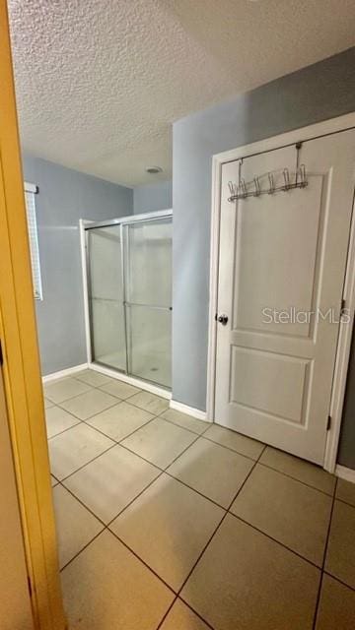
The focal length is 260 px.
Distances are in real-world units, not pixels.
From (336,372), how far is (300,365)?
200 millimetres

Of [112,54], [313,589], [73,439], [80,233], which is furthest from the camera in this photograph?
[80,233]

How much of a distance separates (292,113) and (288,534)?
2.24m

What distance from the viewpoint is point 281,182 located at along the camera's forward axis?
5.08ft

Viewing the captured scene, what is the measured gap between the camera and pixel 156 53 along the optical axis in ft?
4.38

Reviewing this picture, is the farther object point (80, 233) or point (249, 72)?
point (80, 233)

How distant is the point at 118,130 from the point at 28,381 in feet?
7.14

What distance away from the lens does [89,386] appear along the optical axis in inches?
111

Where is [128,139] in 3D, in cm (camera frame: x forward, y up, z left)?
(222, 153, 42)

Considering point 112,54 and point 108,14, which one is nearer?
point 108,14

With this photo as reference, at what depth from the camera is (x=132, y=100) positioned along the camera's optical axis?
1.70m

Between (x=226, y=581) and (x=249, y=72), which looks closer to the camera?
(x=226, y=581)

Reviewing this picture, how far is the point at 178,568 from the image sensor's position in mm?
1089

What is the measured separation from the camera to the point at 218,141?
176 centimetres

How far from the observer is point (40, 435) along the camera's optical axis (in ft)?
2.46

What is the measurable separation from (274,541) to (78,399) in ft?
6.45

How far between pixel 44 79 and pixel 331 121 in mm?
1655

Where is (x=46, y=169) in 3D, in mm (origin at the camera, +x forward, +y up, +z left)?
(2703, 1536, 1380)

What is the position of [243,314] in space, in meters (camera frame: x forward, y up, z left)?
(1.81, 0.00, -0.46)

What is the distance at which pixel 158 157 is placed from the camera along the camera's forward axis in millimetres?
2582

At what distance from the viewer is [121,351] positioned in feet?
10.1

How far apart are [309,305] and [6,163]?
5.14ft

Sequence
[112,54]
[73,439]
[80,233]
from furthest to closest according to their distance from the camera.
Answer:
[80,233] > [73,439] > [112,54]
